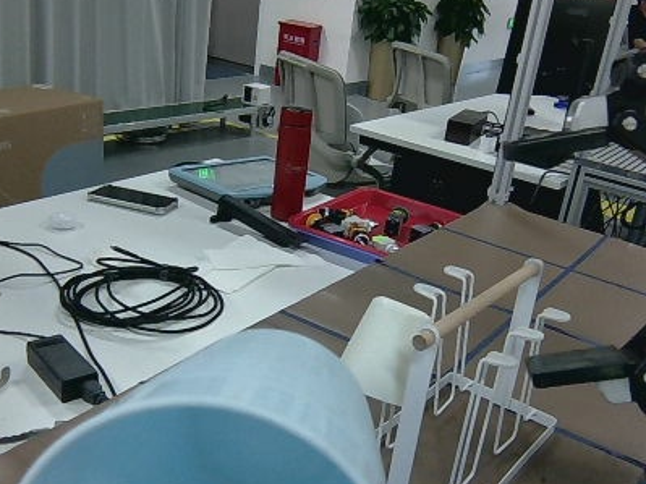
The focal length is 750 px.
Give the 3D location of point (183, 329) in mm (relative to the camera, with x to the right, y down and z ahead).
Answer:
(-196, 123, 1056)

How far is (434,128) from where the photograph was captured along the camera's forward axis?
2.432 m

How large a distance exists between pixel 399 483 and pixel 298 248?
76.2cm

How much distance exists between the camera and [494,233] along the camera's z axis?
1352mm

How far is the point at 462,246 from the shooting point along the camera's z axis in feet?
4.199

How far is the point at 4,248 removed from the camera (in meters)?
1.238

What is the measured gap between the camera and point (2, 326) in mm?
1010

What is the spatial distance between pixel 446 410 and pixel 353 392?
2.089 feet

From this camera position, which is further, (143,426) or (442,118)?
(442,118)

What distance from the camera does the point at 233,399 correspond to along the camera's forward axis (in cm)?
14.9

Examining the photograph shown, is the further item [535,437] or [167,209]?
[167,209]

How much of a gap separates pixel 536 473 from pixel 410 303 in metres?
0.363

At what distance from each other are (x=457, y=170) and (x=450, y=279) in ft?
3.714

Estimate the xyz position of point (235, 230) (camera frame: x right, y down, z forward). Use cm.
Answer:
(-16.4, -2.1, 142.0)

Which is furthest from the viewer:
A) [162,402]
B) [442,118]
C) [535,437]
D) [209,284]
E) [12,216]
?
[442,118]

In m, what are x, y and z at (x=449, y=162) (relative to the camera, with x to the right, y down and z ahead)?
(0.378, -0.237, 2.253)

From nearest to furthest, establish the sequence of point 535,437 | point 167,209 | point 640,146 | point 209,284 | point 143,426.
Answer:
point 143,426 < point 640,146 < point 535,437 < point 209,284 < point 167,209

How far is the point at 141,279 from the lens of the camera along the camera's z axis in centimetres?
117.8

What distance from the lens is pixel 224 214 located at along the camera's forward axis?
1455 millimetres

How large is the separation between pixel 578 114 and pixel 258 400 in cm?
18.6

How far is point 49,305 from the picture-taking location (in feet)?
3.536

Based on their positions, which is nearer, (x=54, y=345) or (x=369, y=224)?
(x=54, y=345)

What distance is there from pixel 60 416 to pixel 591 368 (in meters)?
0.695
